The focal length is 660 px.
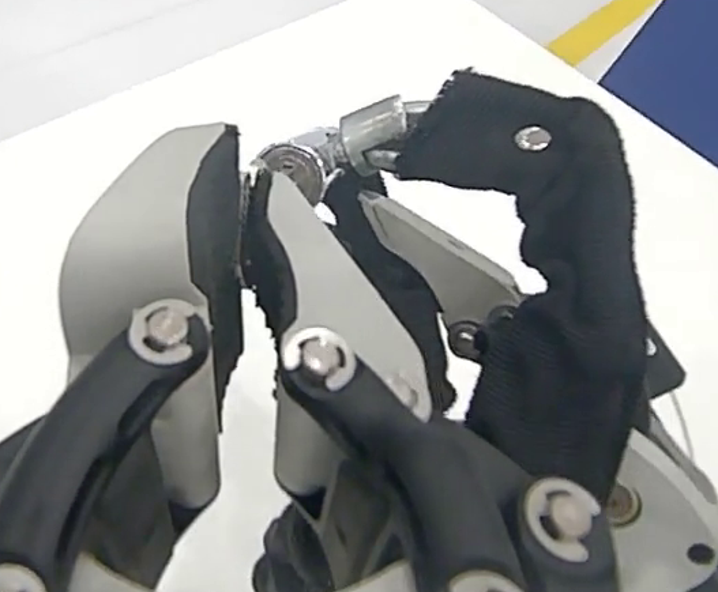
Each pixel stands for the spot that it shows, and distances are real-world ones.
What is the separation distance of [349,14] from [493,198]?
0.226 meters

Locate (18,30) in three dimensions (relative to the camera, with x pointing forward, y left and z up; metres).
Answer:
(1.246, 0.731, 0.566)

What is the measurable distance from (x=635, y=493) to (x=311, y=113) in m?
0.377

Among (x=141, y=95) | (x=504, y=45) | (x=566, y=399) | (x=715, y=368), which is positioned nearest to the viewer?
(x=566, y=399)

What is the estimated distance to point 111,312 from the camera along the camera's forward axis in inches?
3.84

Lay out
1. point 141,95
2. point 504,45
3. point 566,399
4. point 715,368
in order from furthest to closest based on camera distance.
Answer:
point 504,45
point 715,368
point 141,95
point 566,399

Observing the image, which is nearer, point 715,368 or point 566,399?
point 566,399

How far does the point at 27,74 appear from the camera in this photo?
119.3 cm

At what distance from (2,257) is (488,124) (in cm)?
28.2

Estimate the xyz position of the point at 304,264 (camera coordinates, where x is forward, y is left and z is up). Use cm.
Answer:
(10.9, 0.9, 0.5)

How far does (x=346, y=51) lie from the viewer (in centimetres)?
54.2

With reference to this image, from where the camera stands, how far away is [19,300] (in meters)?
0.327

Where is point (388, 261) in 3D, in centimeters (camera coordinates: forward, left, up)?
(18.2, -0.8, 0.9)

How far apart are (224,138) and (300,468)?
2.43 inches

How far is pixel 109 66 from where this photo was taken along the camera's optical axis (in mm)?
1282

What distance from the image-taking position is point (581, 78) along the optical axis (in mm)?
639

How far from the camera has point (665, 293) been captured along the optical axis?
50.6 centimetres

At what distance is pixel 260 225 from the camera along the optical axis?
117mm

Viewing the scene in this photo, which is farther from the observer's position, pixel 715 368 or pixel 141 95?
pixel 715 368

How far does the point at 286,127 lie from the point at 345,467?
0.408m

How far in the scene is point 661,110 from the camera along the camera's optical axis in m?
1.130

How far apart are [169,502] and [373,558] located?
0.031 metres

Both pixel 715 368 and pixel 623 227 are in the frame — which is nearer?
pixel 623 227
